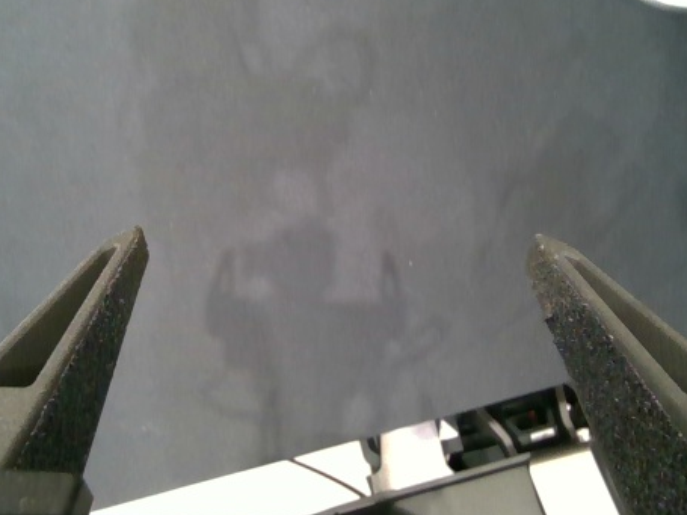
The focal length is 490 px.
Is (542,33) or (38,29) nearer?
(38,29)

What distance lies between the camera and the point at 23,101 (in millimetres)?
298

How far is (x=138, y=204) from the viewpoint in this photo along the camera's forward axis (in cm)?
31.4

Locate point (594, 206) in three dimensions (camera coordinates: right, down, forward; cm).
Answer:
(17.0, -3.5, 35.1)

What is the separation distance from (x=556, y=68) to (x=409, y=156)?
0.370ft

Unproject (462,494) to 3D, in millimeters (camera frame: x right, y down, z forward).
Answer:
(89, 178, 375)

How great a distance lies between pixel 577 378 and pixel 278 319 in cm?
24.6

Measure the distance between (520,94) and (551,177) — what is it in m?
0.06

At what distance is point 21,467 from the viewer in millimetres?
63

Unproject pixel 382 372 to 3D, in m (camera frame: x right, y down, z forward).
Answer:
(0.027, 0.080, 0.346)

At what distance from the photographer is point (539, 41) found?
0.34 meters

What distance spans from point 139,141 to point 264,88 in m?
0.09

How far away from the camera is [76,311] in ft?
0.29

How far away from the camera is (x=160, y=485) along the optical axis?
1.099 feet

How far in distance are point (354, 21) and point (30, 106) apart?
21.7 centimetres

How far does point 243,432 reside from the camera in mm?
338

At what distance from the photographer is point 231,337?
331mm

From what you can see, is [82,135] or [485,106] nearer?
[82,135]

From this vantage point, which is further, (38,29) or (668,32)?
(668,32)

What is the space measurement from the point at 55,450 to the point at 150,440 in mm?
292

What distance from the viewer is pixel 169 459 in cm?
33.4
